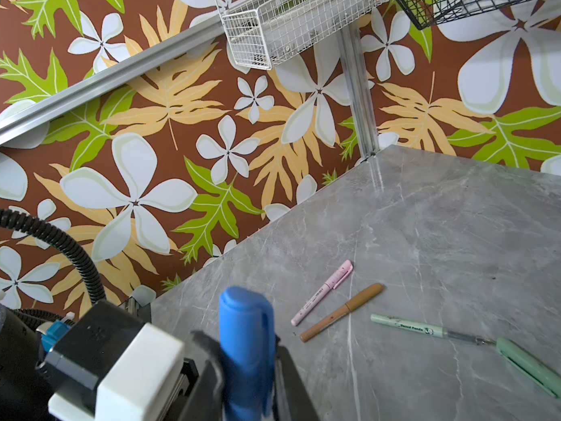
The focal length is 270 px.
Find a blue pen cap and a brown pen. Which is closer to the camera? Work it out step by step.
Blue pen cap: at (248, 337), depth ≈ 7.7 cm
Brown pen: at (363, 296), depth ≈ 39.4 cm
Comparison: 7.7 < 39.4
Answer: blue pen cap
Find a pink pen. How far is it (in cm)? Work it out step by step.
Location: (347, 268)
Edge pixels: (292, 325), (351, 263)
Apparent span = √((351 - 292)² + (325 - 263)²) = 86 px
Actual span ≈ 13.6 cm
Depth = focal length · actual span / apparent span = 270 · 13.6 / 86 = 42.7 cm
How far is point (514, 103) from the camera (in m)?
0.438
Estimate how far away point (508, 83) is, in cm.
43.1
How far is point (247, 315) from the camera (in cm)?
7.5
